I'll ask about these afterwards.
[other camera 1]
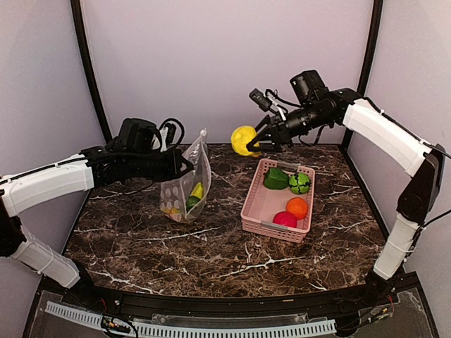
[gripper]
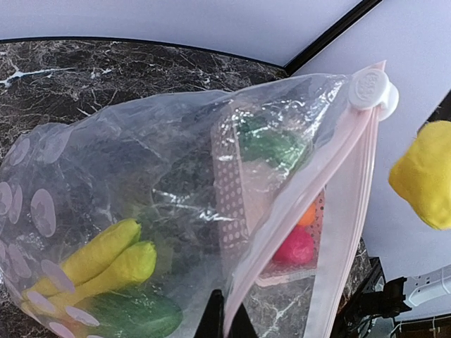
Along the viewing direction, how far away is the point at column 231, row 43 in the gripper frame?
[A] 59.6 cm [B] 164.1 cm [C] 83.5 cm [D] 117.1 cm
A

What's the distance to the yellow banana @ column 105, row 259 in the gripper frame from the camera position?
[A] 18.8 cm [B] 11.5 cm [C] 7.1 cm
A

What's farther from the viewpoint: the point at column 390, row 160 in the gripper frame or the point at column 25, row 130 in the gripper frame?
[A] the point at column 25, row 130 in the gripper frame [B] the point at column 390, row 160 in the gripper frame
B

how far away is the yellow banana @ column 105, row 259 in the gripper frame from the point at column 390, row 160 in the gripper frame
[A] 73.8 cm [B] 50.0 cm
A

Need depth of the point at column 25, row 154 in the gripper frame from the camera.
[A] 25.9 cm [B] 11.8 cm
A

